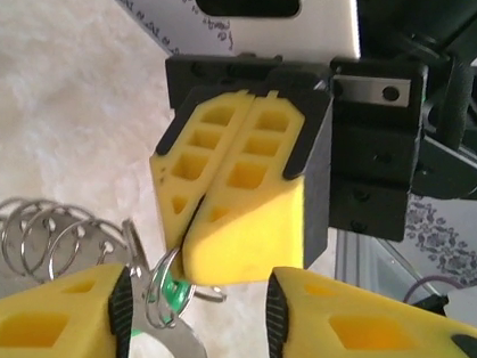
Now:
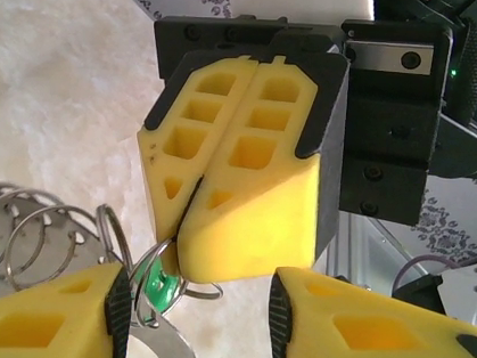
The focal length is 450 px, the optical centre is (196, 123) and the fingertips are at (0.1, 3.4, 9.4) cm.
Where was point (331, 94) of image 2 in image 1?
[316, 124]
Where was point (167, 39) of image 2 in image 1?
[177, 74]
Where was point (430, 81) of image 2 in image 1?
[409, 112]
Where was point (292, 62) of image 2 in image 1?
[283, 96]
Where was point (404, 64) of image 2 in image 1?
[385, 97]
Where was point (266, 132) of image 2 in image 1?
[260, 157]
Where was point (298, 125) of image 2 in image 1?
[286, 152]
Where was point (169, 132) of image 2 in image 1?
[176, 157]
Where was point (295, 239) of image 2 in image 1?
[284, 250]
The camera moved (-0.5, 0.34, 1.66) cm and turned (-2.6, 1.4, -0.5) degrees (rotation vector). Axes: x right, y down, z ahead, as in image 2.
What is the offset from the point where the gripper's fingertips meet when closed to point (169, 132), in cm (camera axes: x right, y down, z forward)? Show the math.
Same point in image 1: (176, 157)
Lens distortion: small
Corrected for the turn = (176, 157) rotated by (2.6, -1.4, 0.5) degrees = (165, 136)
Shift in x = 165 − 169 = -4 px, too small to triangulate
Depth by eye ≈ 12.3 cm
Right of the camera = (x − centre x) × depth / focal length = (169 − 196) × 12.3 / 450 = -0.7 cm
Down from the camera = (y − centre y) × depth / focal length = (132 − 123) × 12.3 / 450 = 0.2 cm
Offset = (right, down, depth) − fingertips = (-0.7, 0.2, 12.3) − (0.1, 3.4, 9.4) = (-0.8, -3.2, 2.9) cm
Would closing now pinch that exact spot? no
